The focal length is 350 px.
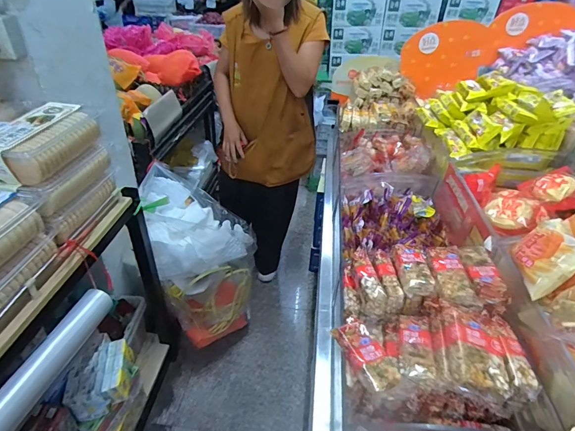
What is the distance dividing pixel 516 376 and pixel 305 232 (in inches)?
66.89

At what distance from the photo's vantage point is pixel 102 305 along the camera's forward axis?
82.8 cm

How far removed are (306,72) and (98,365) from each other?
1107mm

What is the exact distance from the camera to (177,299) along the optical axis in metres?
1.28

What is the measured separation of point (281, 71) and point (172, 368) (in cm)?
123.0

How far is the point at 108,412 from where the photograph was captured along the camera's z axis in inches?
37.25

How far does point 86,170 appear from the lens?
2.628 ft

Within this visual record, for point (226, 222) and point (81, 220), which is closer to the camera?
point (81, 220)

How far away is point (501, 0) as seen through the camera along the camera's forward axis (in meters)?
1.86

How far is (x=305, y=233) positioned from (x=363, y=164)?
1.19 m

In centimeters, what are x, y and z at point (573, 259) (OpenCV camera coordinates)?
(37.2, 5.7, 46.2)

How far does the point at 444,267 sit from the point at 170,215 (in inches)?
42.35

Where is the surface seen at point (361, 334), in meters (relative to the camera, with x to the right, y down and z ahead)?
(0.106, 0.171, 0.504)

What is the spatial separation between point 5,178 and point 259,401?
1.13 metres

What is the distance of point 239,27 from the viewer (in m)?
1.22

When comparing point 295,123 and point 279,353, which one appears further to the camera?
point 279,353

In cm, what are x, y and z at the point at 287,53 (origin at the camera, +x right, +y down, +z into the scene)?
(-0.2, -53.5, 115.5)

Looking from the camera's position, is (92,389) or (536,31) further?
(536,31)

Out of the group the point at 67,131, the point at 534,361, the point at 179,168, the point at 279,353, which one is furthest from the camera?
the point at 179,168

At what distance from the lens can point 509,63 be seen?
1130 mm

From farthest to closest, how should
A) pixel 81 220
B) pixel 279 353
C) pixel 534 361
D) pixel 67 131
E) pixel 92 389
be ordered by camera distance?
pixel 279 353
pixel 92 389
pixel 81 220
pixel 67 131
pixel 534 361

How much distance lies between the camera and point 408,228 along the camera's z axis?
815 millimetres

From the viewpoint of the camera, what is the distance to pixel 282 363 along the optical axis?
4.748ft
